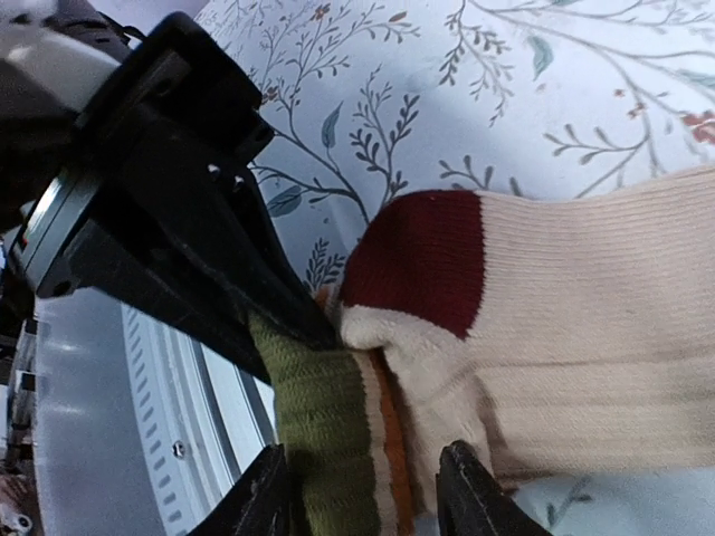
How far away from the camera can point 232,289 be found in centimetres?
9.8

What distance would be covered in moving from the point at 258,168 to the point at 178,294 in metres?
0.127

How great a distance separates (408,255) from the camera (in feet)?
0.355

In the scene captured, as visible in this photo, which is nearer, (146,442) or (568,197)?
(568,197)

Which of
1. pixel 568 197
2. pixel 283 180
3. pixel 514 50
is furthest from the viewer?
pixel 283 180

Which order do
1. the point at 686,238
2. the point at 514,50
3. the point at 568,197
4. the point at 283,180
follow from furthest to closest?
the point at 283,180
the point at 514,50
the point at 568,197
the point at 686,238

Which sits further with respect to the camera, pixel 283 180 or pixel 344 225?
pixel 283 180

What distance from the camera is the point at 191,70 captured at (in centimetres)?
9.6

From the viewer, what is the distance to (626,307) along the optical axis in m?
0.082

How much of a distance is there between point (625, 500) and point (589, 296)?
0.059 metres

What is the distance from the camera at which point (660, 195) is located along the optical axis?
0.082 meters

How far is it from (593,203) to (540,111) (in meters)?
0.047

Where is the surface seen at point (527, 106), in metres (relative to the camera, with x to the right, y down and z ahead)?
(0.063, -0.059, 0.124)

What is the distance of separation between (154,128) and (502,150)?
4.40 inches

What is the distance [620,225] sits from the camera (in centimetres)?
8.8

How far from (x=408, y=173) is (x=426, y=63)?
0.201ft

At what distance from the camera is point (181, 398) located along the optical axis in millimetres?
185

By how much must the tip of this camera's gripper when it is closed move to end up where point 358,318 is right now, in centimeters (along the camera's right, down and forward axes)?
(-0.2, -3.7, 1.6)

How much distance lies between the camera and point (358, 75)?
18.3 cm

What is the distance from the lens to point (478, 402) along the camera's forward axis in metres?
0.094

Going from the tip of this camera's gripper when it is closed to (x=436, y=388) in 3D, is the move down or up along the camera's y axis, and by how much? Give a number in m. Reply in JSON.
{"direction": "up", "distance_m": 0.019}

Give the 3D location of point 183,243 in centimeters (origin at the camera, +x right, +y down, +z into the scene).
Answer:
(-4.6, -0.5, 9.2)

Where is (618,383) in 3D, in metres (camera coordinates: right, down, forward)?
(0.065, 0.030, 0.077)

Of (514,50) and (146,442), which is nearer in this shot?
(514,50)

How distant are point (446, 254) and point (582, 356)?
0.047 meters

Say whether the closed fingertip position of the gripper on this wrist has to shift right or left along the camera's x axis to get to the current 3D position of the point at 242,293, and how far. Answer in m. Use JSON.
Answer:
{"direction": "left", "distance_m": 0.032}

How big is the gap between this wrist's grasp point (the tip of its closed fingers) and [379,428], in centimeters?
1.0
